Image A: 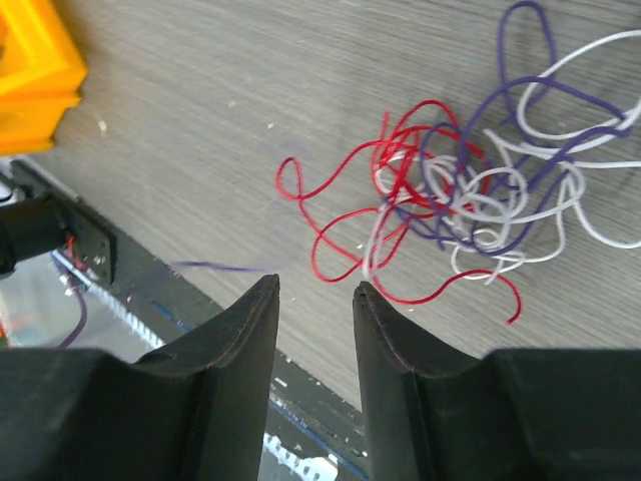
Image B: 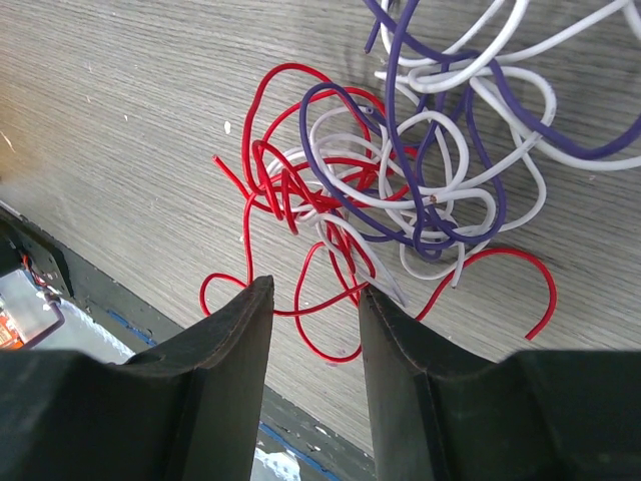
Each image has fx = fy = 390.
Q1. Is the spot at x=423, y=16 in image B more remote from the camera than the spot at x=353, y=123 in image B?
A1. No

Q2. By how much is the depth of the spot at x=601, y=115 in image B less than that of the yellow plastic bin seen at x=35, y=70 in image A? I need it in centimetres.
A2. 19.6cm

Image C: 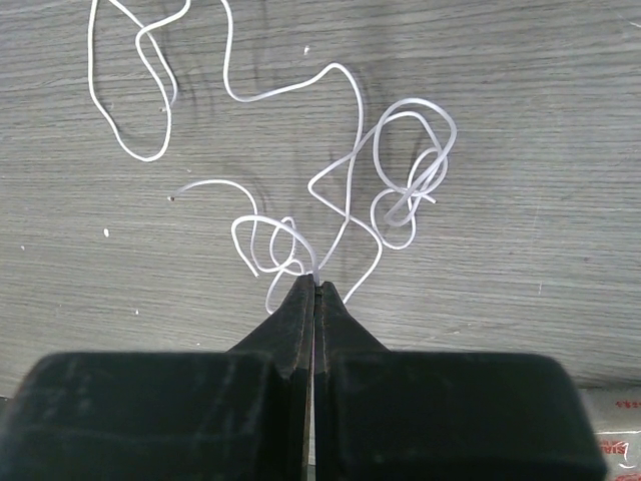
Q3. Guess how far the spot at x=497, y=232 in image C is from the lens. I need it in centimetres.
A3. Approx. 18.8cm

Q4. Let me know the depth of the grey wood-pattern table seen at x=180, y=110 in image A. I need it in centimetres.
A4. Approx. 28.9cm

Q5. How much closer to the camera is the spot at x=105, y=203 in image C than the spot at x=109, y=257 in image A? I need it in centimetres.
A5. 17.3cm

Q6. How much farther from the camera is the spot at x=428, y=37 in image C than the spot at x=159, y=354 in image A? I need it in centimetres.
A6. 8.6cm

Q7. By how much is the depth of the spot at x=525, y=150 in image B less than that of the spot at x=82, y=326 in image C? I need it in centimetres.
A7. 21.5cm

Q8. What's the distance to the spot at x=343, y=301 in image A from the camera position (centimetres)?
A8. Approx. 26.5cm

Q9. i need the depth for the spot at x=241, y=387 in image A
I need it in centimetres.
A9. Approx. 8.6cm

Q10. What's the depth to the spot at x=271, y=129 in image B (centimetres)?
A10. Approx. 14.9cm

